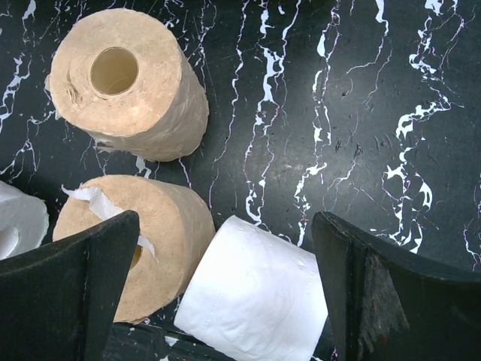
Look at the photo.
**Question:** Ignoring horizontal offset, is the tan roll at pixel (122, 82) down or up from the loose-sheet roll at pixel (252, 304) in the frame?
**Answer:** Up.

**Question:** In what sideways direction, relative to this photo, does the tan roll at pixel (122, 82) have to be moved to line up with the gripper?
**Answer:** Right.

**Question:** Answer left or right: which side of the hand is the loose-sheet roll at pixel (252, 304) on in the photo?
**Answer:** Right.

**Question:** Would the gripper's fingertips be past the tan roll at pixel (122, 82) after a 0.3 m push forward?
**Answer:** Yes.

